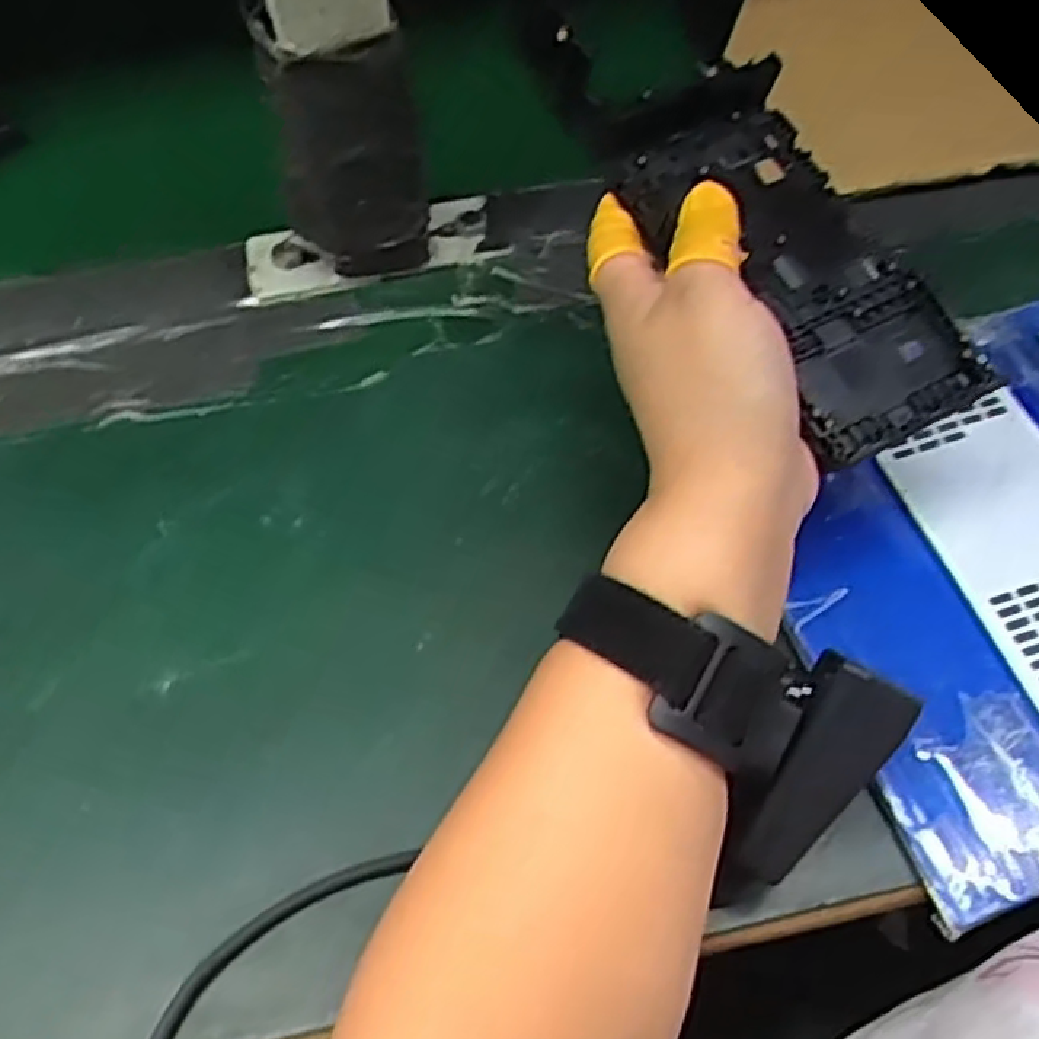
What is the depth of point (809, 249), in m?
0.348
